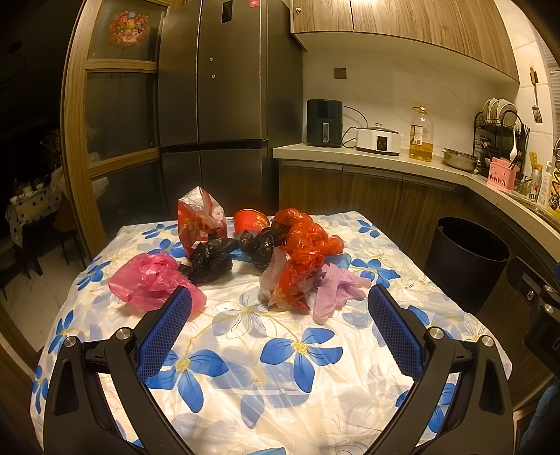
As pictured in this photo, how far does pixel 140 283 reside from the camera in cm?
23.7

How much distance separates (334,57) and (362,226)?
1311 millimetres

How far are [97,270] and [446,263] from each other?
2.427 ft

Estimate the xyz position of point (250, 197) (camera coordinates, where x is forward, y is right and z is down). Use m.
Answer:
(1.028, -0.137, -0.150)

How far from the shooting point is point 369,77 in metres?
1.105

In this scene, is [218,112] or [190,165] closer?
[218,112]

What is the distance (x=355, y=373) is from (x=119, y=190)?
1.357m

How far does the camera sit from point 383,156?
0.948 meters

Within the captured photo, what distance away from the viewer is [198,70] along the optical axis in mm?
820

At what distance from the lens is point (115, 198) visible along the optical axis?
98.4 centimetres

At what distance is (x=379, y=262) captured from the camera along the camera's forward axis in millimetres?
414

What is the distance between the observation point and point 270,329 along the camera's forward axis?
0.865 ft

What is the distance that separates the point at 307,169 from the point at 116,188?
1.076m

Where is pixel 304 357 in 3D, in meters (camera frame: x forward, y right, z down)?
(0.227, 0.031, 0.155)

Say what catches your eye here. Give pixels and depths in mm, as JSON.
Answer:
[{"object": "flowered tablecloth", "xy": [280, 368], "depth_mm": 212}, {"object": "red cup", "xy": [250, 221], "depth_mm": 449}, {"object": "crumpled red bag", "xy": [305, 252], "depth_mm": 261}, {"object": "red-and-white packet", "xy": [200, 217], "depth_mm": 345}, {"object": "purple glove", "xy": [336, 287], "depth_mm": 301}, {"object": "pink plastic bag", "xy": [151, 280], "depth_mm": 238}]

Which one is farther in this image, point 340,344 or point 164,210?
point 164,210

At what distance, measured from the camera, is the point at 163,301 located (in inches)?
9.59

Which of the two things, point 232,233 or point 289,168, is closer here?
point 232,233
